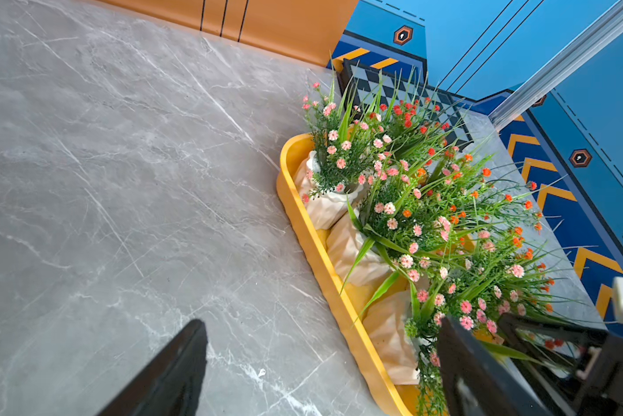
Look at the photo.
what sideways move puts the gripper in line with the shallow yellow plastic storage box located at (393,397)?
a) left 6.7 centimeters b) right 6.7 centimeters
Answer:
b
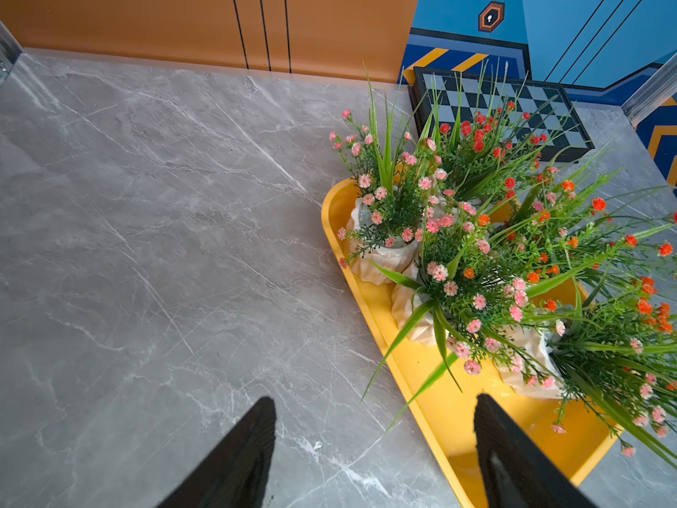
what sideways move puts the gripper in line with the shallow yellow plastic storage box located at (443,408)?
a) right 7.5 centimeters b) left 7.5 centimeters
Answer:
a
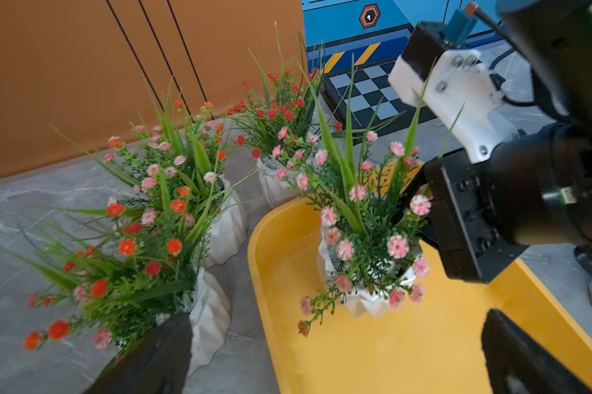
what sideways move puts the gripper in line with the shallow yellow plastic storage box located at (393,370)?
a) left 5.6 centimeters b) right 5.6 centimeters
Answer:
b
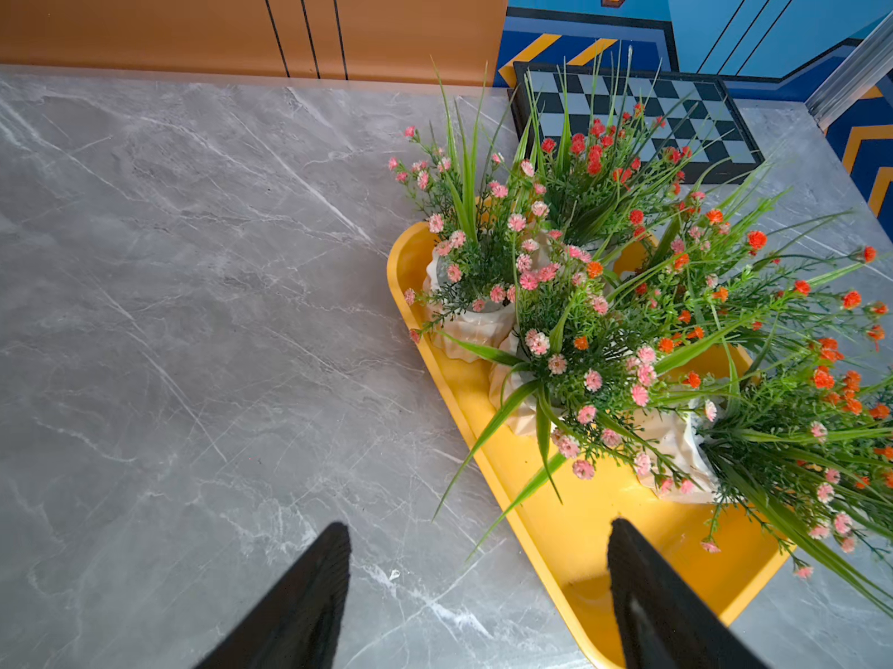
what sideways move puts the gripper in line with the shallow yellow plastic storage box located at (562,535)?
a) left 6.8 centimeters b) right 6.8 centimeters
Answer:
b
